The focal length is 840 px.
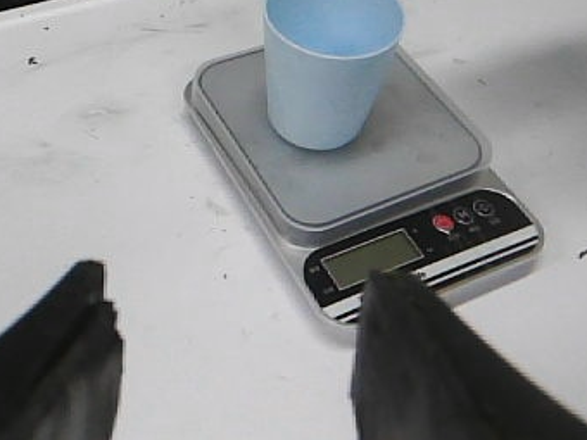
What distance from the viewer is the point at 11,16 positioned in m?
0.591

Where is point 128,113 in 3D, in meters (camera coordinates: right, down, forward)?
(-0.107, -0.069, 0.544)

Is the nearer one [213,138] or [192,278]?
[192,278]

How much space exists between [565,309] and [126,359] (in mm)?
241

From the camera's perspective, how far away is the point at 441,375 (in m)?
0.095

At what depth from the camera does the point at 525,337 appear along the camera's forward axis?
1.546 ft

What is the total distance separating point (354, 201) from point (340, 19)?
0.336 ft

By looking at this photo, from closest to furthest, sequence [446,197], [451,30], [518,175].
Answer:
[446,197] < [518,175] < [451,30]

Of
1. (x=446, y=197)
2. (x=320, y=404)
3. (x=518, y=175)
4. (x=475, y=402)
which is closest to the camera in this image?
(x=475, y=402)

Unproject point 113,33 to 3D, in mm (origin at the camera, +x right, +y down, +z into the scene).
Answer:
(-129, -133, 590)

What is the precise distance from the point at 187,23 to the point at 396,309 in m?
0.526

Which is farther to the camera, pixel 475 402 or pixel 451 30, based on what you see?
pixel 451 30

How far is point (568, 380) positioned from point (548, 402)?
0.394 metres

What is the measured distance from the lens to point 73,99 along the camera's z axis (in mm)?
546

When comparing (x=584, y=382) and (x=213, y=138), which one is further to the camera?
(x=213, y=138)

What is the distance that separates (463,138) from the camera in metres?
0.509

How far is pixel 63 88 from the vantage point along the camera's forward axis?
551 mm

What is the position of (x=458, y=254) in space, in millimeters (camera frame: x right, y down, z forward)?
(90, 18, 473)

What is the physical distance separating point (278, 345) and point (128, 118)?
0.187 meters

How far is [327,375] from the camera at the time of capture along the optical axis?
1.449 ft

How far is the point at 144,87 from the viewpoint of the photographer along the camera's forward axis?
560 mm

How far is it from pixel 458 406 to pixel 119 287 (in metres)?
0.388

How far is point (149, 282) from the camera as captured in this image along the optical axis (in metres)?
0.464
